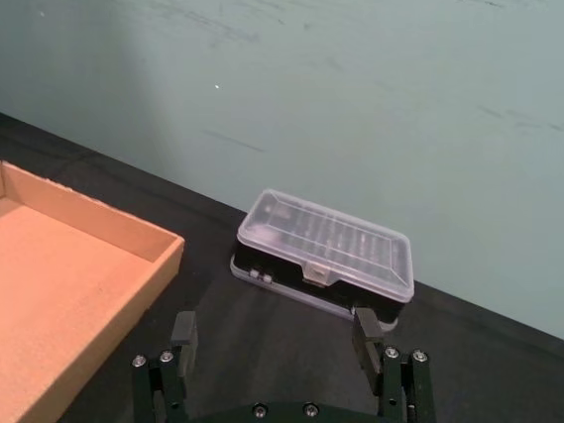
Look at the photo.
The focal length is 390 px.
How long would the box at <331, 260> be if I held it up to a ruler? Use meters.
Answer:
0.151
